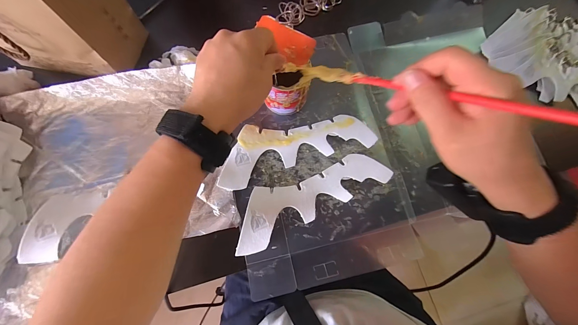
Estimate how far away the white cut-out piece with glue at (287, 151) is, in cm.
35.3
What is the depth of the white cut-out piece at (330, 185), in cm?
32.8
